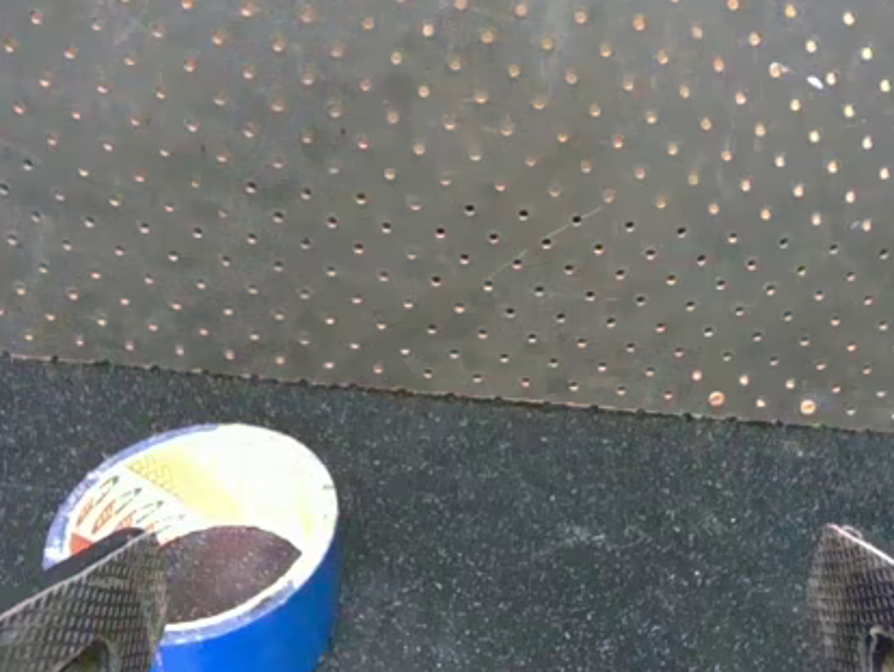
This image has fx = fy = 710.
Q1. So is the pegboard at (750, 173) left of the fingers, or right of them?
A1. The answer is right.

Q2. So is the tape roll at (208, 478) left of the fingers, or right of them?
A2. The answer is left.

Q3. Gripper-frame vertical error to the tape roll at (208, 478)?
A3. You'd move 10.9 centimeters down.

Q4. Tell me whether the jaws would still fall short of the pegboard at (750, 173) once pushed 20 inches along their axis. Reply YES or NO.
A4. NO

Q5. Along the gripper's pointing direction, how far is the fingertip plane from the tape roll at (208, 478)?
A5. 13.7 centimeters from the fingertips.

